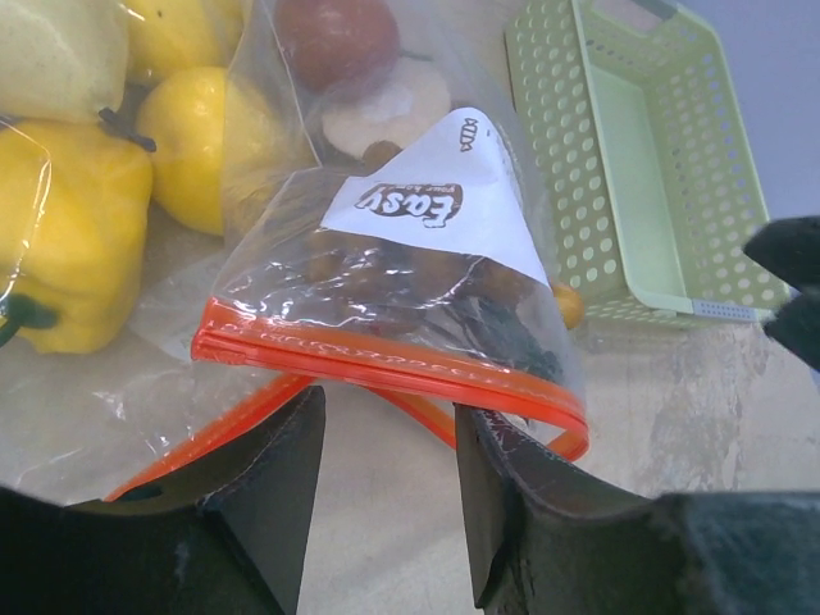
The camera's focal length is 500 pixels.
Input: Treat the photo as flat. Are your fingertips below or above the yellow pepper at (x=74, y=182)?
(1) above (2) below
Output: 2
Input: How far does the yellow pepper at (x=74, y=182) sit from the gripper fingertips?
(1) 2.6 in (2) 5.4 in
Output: 2
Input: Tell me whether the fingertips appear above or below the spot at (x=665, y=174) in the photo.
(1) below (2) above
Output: 1
